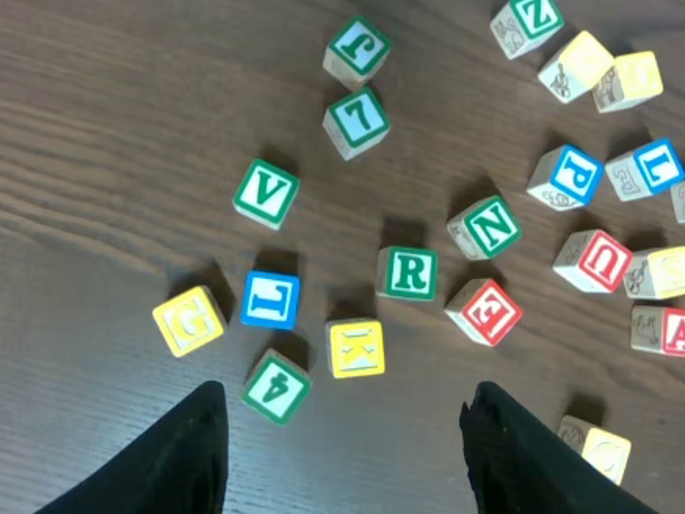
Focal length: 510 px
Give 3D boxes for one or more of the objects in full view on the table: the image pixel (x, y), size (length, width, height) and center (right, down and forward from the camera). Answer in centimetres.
green letter block: [406, 273]; [3.3, 3.0, 3.0]; [3.8, 1.1, 31.7] cm
red letter block: [482, 309]; [3.4, 3.2, 3.0]; [8.5, 3.4, 32.3] cm
green letter block: [356, 123]; [3.3, 3.2, 3.0]; [0.8, -8.1, 31.8] cm
green letter block: [359, 49]; [3.3, 3.2, 3.0]; [0.9, -12.6, 32.0] cm
green letter block: [486, 228]; [3.4, 3.3, 3.0]; [8.7, -1.7, 32.5] cm
yellow letter block: [583, 61]; [3.2, 3.1, 3.1]; [15.7, -12.8, 34.0] cm
yellow letter block: [634, 79]; [3.3, 3.2, 3.0]; [19.5, -11.8, 34.5] cm

